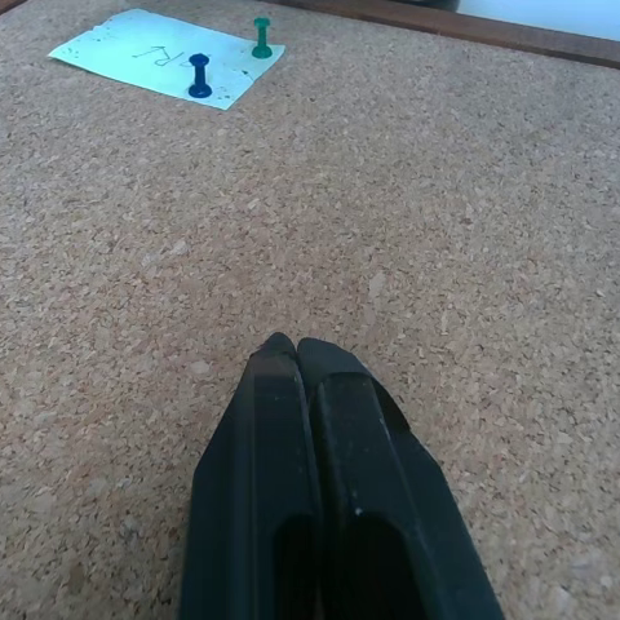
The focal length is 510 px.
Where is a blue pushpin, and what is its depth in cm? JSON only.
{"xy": [199, 76], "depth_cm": 17.5}
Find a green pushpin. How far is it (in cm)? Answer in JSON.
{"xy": [261, 36], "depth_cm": 19.7}
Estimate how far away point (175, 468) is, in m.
0.096
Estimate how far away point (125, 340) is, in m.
0.113
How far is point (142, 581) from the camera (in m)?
0.084
